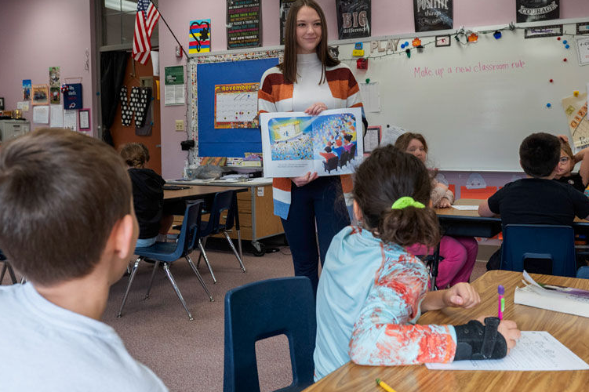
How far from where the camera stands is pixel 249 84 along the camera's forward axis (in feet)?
20.9

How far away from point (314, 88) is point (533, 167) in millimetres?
1263

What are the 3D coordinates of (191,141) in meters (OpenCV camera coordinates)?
(-1.17, -0.62, 6.72)

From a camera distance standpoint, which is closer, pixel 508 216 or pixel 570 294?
pixel 570 294

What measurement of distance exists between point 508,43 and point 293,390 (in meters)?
4.33

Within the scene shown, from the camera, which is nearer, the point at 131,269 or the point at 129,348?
the point at 129,348

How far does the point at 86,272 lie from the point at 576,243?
3.22 metres

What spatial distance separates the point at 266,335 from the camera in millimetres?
1577

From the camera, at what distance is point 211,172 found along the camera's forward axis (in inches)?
248

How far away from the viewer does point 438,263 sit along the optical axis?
3.60m

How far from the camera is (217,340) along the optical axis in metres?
3.37

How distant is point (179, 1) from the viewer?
267 inches

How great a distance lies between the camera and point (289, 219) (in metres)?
2.42

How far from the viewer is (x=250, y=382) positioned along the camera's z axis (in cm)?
152

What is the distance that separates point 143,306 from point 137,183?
0.87 meters

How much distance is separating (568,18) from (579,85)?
0.55 meters

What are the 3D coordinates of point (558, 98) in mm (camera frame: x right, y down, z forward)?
(2183, -808, 5000)

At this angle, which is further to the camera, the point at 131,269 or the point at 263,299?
the point at 131,269

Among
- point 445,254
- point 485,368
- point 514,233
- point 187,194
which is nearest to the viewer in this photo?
point 485,368

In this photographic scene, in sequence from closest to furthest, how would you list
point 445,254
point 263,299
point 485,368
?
point 485,368 < point 263,299 < point 445,254

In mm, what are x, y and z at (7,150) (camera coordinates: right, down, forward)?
(-347, -54, 706)

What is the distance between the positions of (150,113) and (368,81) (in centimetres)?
310

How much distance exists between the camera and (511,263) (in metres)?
2.86
